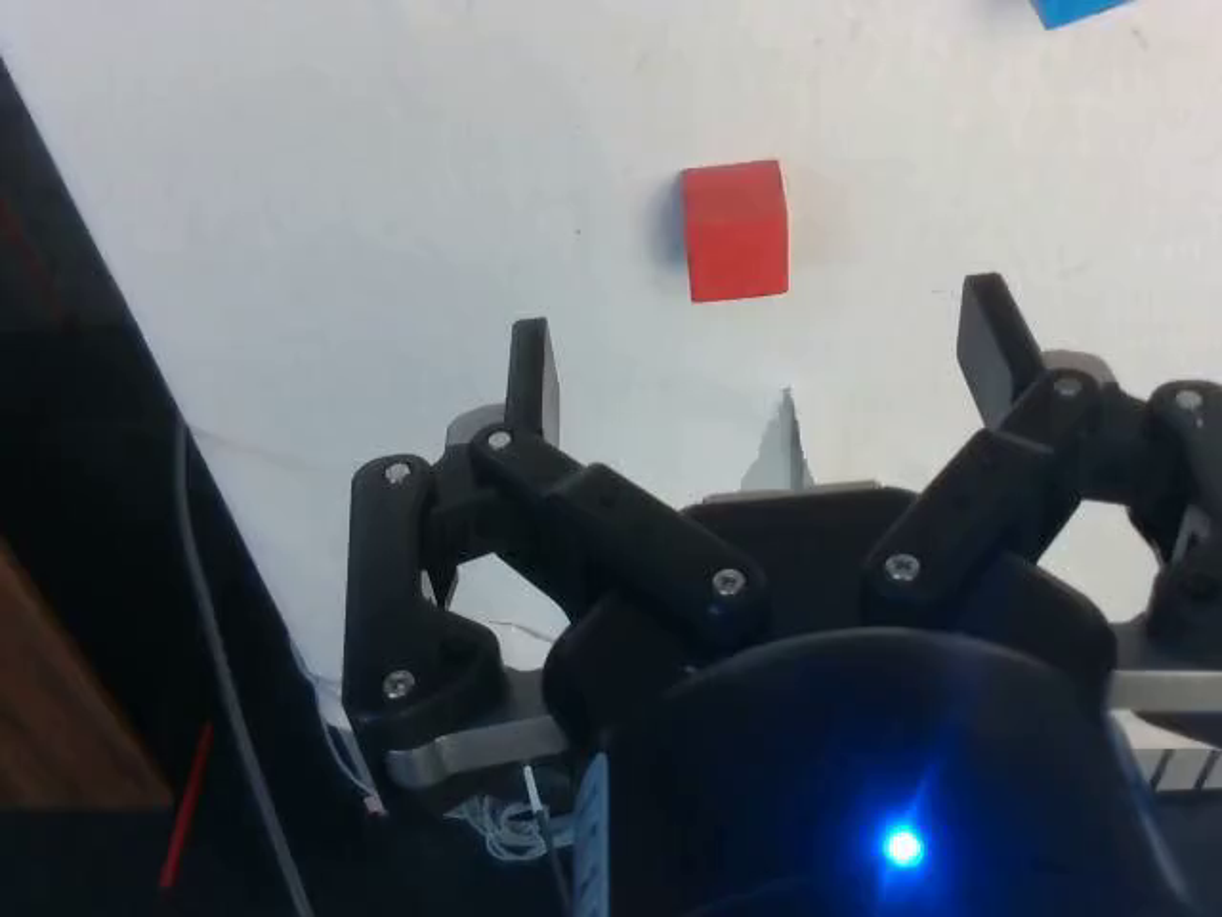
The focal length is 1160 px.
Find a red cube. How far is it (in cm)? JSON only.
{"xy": [734, 228], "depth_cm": 55.9}
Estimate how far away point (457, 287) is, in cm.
64.9
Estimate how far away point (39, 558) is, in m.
1.30
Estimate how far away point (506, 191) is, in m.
0.60
